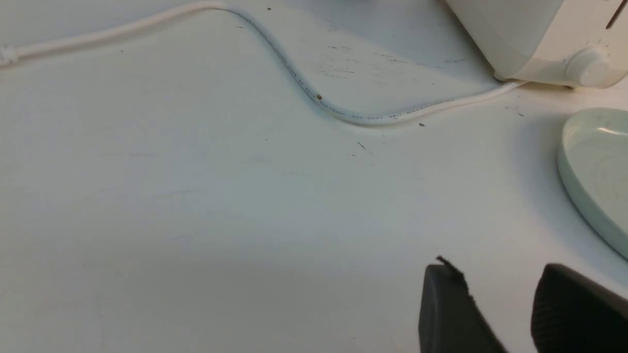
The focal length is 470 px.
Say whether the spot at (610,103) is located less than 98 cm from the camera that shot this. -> yes
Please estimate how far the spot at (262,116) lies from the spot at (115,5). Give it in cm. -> around 16.1 cm
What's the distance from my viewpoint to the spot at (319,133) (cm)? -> around 30.9 cm
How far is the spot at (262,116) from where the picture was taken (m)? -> around 0.308 m
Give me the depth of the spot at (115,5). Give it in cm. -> around 36.4 cm
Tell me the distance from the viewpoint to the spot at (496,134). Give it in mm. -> around 359 mm
